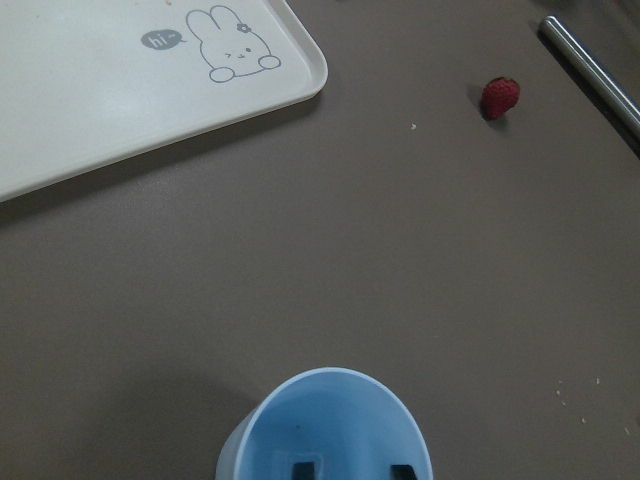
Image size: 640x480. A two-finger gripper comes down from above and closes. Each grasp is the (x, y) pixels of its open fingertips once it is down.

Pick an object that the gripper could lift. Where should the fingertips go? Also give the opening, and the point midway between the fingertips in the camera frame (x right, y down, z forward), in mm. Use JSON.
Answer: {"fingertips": [[468, 96], [517, 108]], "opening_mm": 58, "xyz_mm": [157, -128, 423]}

